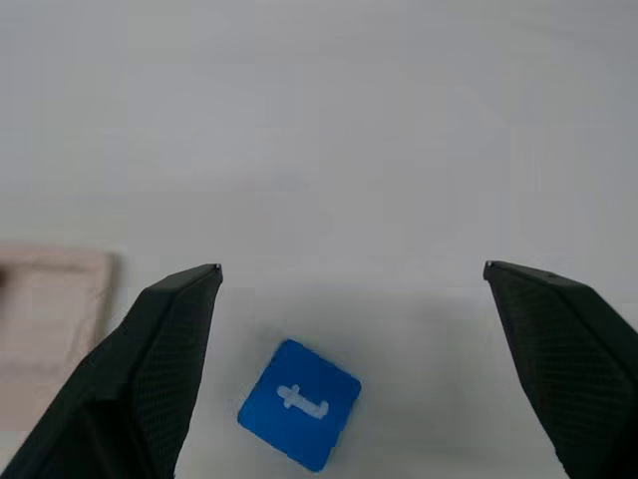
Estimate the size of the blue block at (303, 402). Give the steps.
Physical size ≈ 3.0 cm
Edge pixels: (276, 447), (328, 362)
Size in pixels = √((328 - 276)² + (447 - 362)²) = 100 px
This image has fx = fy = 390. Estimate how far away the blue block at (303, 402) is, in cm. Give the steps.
Depth = focal length · physical size / size in pixels = 390 · 3.0 / 100 = 11.7 cm
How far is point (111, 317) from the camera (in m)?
0.14
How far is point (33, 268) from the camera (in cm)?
14.3
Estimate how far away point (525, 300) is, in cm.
8.4
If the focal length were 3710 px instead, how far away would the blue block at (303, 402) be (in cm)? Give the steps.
Depth = focal length · physical size / size in pixels = 3710 · 3.0 / 100 = 111.3 cm
